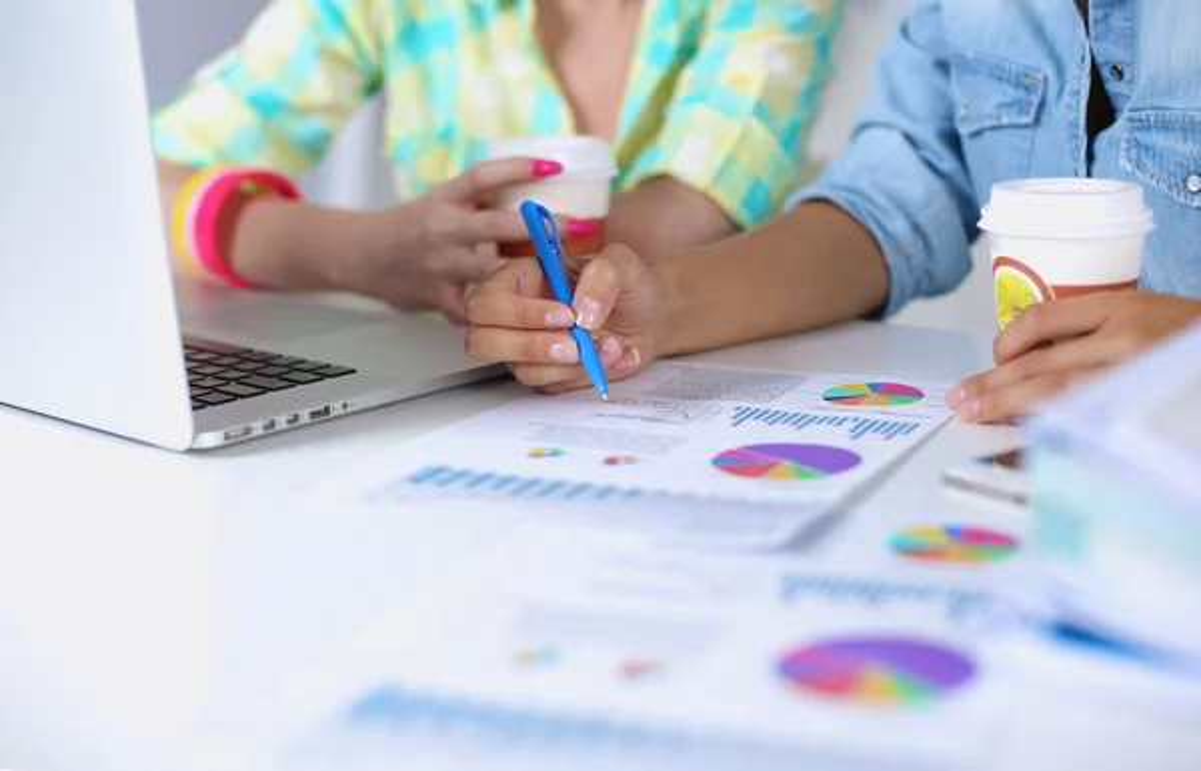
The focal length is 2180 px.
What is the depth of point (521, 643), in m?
0.895
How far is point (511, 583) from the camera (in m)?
0.948
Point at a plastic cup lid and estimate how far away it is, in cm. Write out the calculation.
Pixel: (1067, 209)
Endpoints: (983, 209), (1149, 209)
Apparent span = 1149 - 983 = 166 px
True span ≈ 8.4 cm
Depth = focal length · true span / apparent span = 2180 · 8.4 / 166 = 110.3 cm
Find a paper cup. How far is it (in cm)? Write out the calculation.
Pixel: (1063, 239)
Endpoints: (993, 257), (1151, 217)
Apparent span = √((1151 - 993)² + (257 - 217)²) = 163 px
True span ≈ 8.3 cm
Depth = focal length · true span / apparent span = 2180 · 8.3 / 163 = 111.0 cm
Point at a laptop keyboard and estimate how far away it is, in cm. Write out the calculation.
Pixel: (247, 373)
Endpoints: (189, 373), (353, 373)
Apparent span = 353 - 189 = 164 px
True span ≈ 9.7 cm
Depth = focal length · true span / apparent span = 2180 · 9.7 / 164 = 128.9 cm
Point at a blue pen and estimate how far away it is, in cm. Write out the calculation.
Pixel: (561, 285)
Endpoints: (529, 201), (605, 399)
Apparent span = √((605 - 529)² + (399 - 201)²) = 212 px
True span ≈ 12.2 cm
Depth = focal length · true span / apparent span = 2180 · 12.2 / 212 = 125.5 cm
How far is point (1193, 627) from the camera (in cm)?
83.5
